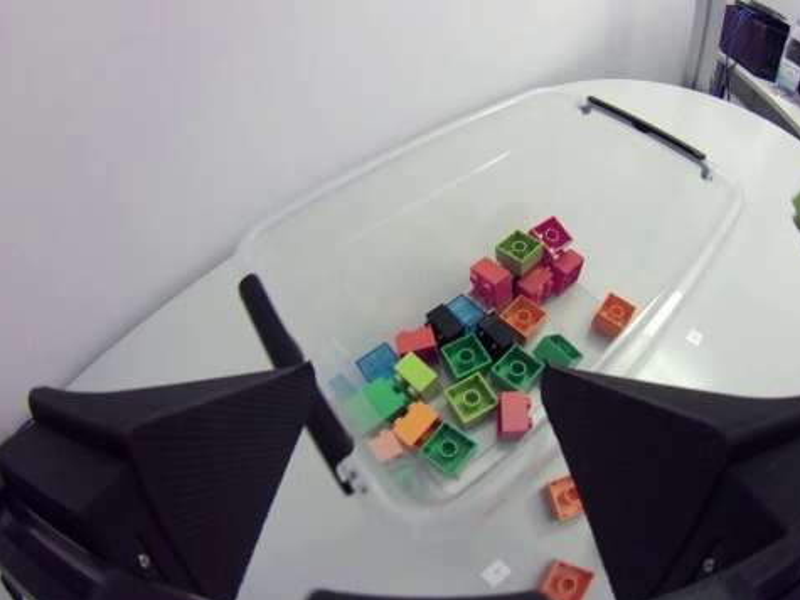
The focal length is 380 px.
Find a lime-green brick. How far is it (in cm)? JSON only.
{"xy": [415, 376], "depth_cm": 28.7}
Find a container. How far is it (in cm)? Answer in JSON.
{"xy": [362, 258], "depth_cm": 25.8}
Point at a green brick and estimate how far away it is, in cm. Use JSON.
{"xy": [448, 449], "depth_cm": 26.8}
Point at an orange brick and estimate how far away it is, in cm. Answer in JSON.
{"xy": [561, 489], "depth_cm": 23.3}
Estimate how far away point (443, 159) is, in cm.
25.7
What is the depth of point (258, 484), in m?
0.069
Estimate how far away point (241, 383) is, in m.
0.070
